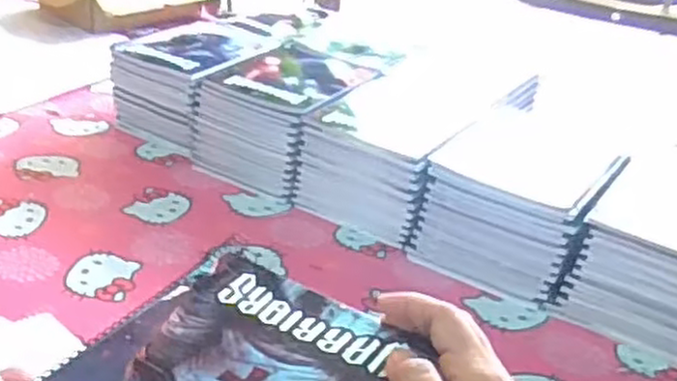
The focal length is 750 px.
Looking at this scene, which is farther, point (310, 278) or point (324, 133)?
point (324, 133)

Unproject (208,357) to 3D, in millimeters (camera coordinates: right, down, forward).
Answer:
(-66, 84, 368)

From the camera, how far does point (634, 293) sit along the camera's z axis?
0.78m

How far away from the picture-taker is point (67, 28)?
4.750 feet

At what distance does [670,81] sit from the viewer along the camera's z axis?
6.515ft

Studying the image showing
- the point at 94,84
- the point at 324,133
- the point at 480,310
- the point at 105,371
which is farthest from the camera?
the point at 94,84

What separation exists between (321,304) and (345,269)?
16.10 inches

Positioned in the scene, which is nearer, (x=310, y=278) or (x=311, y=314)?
(x=311, y=314)

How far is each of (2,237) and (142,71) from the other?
13.00 inches

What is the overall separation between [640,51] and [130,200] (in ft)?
4.95

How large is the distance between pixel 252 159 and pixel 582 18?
53.98 inches

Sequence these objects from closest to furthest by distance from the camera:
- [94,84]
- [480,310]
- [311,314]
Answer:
[311,314], [480,310], [94,84]

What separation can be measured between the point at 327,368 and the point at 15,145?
760 mm

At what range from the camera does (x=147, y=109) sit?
103.4 centimetres

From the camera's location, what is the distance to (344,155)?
0.89 m

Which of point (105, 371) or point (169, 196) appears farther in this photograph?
point (169, 196)

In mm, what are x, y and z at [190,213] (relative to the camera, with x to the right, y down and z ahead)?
(-180, 28, 890)

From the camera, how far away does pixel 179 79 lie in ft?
3.25

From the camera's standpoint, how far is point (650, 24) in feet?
6.47

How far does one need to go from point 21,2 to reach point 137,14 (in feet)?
1.01

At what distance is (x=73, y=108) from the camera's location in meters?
1.11

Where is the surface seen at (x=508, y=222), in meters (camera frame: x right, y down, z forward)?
(0.173, 0.036, 0.814)

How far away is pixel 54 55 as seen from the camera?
131.1 cm
